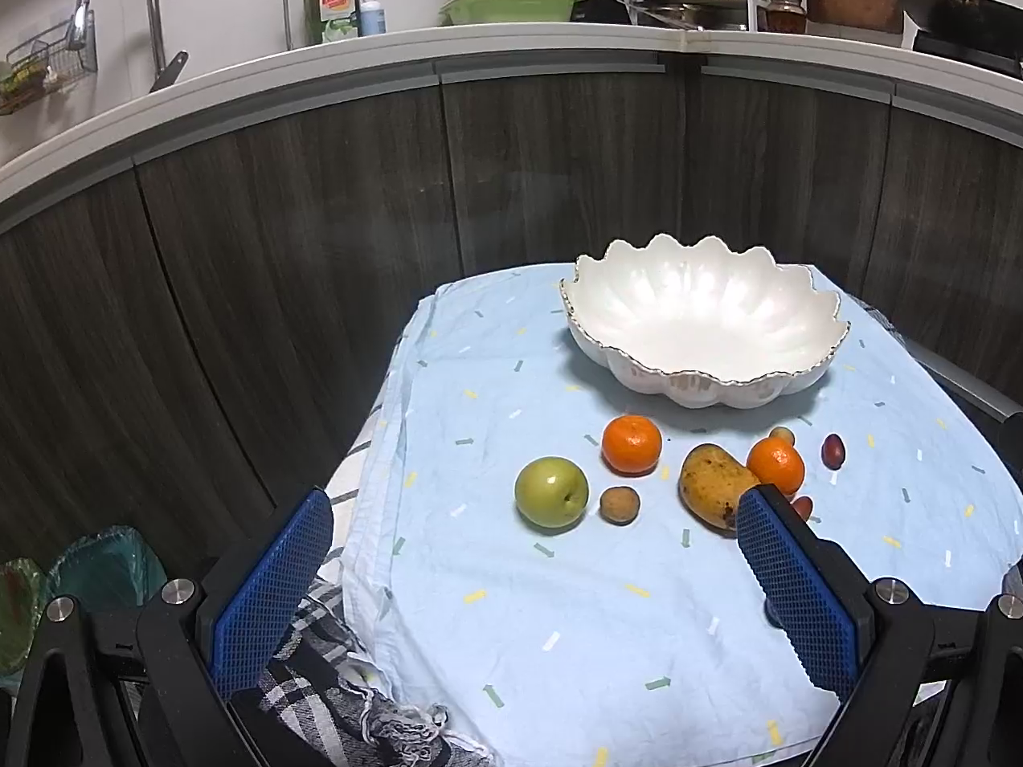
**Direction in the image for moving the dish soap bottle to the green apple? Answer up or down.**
Down.

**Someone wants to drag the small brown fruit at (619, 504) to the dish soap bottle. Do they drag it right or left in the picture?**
Left.

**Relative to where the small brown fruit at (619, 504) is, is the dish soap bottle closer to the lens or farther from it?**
Farther.

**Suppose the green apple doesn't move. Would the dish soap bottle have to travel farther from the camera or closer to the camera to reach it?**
Closer.

